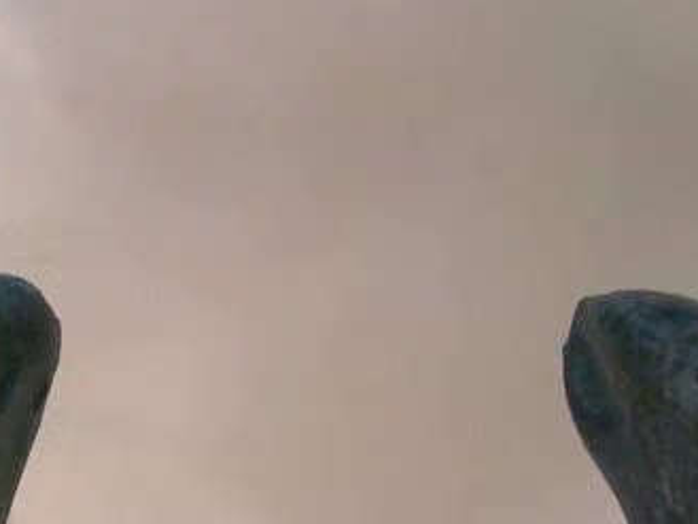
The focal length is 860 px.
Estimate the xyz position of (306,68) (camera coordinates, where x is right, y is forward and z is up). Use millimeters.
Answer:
(-19, 378, 85)

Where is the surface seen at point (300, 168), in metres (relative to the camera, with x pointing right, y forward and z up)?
(-0.024, 0.412, 0.045)

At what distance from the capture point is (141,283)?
0.46 metres

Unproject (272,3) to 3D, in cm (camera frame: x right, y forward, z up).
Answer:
(-3.2, 35.6, 10.8)

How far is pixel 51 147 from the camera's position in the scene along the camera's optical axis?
0.40 m

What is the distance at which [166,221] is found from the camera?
0.43 m

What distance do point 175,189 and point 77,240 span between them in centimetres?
6.4

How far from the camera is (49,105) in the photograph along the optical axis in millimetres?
383

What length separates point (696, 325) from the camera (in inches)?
3.41

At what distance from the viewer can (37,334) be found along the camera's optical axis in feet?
0.31

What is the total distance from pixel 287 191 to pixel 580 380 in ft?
1.06

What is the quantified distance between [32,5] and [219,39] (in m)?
0.08

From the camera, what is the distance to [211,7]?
1.169 ft

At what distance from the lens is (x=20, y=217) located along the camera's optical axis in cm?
42.5

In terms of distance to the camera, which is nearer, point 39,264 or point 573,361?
point 573,361

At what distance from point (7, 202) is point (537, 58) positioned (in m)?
0.26

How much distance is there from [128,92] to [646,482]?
1.091 feet

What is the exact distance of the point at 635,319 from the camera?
9.3 centimetres

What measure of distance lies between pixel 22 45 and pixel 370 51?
152mm
